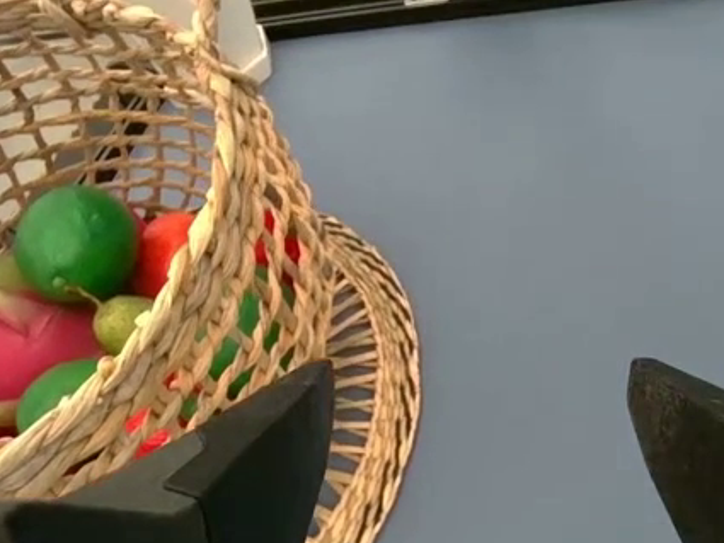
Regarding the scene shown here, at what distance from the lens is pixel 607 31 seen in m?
0.51

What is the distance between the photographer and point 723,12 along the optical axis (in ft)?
1.55

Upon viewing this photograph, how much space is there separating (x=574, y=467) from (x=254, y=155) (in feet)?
0.75

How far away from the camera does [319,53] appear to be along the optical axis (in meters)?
0.63

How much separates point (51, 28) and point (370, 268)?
9.20 inches

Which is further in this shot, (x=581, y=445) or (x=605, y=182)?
(x=605, y=182)

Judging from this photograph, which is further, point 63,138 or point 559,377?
point 63,138

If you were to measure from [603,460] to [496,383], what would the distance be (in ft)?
0.25

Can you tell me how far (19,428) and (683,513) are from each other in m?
0.31

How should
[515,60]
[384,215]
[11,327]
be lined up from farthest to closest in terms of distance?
1. [515,60]
2. [384,215]
3. [11,327]

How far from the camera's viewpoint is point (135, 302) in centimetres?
32.9

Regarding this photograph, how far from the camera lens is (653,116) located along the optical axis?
42.3 centimetres

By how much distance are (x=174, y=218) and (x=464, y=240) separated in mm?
204

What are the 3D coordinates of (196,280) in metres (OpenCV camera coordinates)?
(-0.057, 0.003, 0.203)

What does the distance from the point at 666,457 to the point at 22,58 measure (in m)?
0.42

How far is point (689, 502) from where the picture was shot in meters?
0.08

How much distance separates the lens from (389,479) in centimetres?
31.4

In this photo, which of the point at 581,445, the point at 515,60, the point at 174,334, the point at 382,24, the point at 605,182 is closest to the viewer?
the point at 174,334

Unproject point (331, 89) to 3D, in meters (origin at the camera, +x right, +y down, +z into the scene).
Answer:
(-0.030, -0.187, 0.582)

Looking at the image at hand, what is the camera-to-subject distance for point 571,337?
334 millimetres

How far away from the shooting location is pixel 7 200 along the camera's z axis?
1.422ft

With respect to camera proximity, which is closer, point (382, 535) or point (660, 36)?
point (382, 535)

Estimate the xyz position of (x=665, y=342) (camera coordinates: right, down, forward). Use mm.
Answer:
(183, 43, 311)
